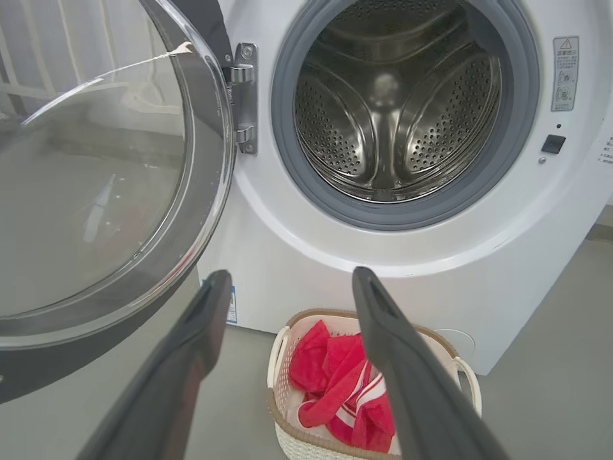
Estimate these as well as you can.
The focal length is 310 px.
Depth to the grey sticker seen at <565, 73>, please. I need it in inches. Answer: Looks like 13.2 in.
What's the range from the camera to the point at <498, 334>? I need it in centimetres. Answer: It's 52.5 cm away.
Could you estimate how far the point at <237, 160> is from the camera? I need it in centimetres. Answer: Close to 45.8 cm.
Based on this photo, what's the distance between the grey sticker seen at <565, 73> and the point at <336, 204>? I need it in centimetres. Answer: Around 31.4 cm, point to point.
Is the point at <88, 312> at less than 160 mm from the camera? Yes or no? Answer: no
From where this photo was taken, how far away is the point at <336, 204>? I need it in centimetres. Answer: That's 47.7 cm.
